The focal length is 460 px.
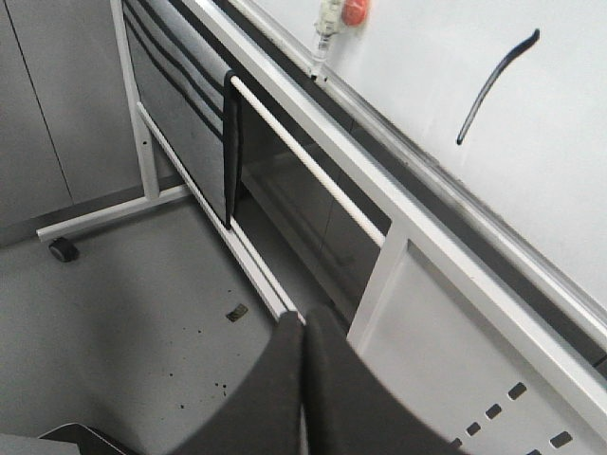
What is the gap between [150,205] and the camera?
128.8cm

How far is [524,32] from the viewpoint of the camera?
239mm

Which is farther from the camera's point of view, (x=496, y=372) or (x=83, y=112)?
(x=83, y=112)

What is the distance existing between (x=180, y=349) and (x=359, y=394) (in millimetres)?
1101

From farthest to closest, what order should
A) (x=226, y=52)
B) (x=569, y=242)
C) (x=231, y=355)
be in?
(x=231, y=355), (x=226, y=52), (x=569, y=242)

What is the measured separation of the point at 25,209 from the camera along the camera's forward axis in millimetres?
1128

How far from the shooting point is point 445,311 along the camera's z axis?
1.241ft

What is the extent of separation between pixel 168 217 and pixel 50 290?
35.0 centimetres

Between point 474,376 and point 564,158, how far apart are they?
0.680ft

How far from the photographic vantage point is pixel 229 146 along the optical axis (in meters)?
0.649

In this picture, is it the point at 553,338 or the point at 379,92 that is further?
the point at 379,92

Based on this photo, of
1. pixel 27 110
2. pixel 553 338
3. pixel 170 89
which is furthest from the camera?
pixel 27 110

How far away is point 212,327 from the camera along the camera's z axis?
1144mm

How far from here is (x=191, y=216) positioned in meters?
1.358

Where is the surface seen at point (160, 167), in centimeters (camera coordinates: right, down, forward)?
(-38.6, -13.3, 122.5)

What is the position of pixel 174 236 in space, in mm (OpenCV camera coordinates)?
(-372, 53, 1306)

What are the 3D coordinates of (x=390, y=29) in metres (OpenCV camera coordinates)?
(0.056, -0.127, 0.315)

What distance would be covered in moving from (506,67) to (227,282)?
1.059 m

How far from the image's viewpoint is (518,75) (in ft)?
0.818

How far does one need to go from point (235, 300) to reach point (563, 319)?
0.994 metres

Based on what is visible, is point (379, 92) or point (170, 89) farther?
point (170, 89)

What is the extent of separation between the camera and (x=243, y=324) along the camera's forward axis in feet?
3.799
